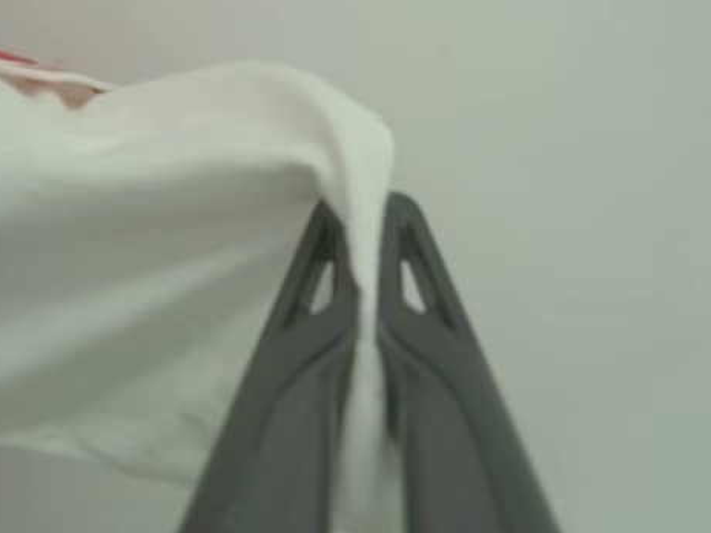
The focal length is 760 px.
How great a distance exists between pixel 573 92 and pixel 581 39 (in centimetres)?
1.6

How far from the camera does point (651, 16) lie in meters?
0.210

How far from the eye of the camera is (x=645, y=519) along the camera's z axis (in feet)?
0.958

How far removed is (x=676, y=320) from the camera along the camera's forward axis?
0.830ft

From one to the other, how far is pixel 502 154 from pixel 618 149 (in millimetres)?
35

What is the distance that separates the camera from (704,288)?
0.246 metres

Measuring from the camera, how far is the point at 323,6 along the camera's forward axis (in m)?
0.224

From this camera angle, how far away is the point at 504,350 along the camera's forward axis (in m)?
0.269

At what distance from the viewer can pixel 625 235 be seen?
0.795ft

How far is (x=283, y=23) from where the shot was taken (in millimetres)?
228

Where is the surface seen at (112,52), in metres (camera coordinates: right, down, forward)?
(-0.081, -0.071, 0.242)

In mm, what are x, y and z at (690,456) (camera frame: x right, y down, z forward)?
(119, 67, 276)

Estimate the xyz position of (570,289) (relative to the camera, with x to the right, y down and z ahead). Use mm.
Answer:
(72, 7, 255)

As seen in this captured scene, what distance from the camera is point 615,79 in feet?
0.721
